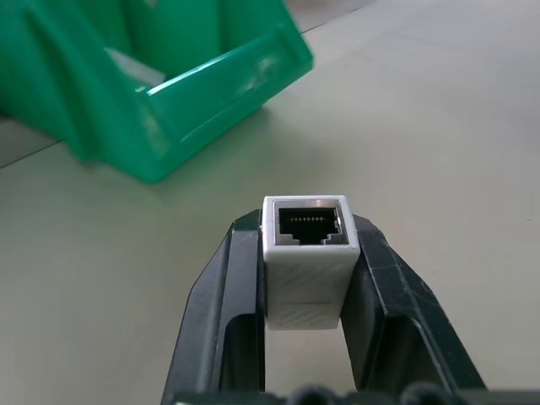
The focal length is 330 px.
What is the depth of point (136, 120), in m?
0.117
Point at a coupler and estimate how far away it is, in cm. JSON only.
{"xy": [307, 253], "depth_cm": 6.8}
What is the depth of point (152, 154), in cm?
12.6
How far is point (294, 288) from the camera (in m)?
0.074
